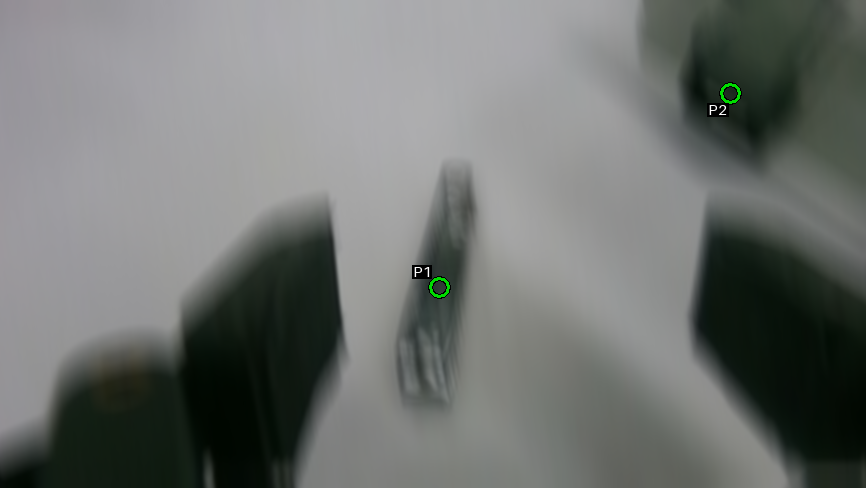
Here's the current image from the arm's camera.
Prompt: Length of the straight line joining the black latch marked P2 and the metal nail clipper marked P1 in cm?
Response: around 8.5 cm

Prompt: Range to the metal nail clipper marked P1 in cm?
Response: around 14.0 cm

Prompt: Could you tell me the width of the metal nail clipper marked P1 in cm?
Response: around 1.2 cm

